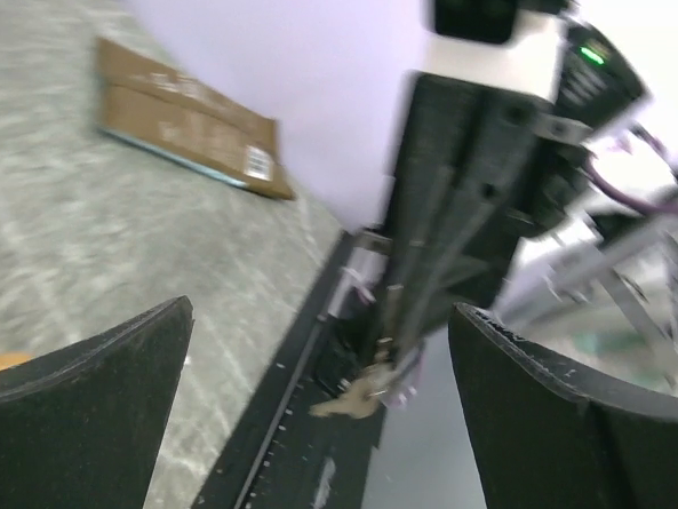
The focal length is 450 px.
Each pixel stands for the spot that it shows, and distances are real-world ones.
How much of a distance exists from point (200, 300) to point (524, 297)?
1.904ft

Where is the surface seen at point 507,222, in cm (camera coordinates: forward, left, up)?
(20.0, -7.5, 1.4)

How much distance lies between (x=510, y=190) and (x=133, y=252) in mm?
374

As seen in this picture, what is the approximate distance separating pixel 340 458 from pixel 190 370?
18.2 cm

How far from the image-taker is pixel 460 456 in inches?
24.34

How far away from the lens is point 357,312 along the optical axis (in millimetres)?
641

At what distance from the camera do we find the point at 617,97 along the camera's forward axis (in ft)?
0.76

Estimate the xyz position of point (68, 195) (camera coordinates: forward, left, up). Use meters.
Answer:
(0.424, 0.259, 0.057)

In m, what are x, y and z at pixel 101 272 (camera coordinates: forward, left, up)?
(0.400, 0.215, -0.016)

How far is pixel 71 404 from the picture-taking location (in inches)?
3.29

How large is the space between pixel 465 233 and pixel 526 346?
0.08 meters

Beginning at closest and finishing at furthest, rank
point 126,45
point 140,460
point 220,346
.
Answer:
1. point 140,460
2. point 220,346
3. point 126,45

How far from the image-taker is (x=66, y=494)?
8.2cm

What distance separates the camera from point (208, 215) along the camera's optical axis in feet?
1.81

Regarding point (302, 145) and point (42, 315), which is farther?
point (302, 145)

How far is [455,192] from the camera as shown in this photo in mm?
183

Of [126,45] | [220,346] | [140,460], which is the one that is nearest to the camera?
[140,460]

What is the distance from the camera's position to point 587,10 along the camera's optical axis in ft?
1.93

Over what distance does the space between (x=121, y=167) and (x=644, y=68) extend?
2.237ft

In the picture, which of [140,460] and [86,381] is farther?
[140,460]

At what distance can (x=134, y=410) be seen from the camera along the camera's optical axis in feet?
0.36

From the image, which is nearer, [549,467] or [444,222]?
[549,467]

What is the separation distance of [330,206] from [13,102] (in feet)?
1.62
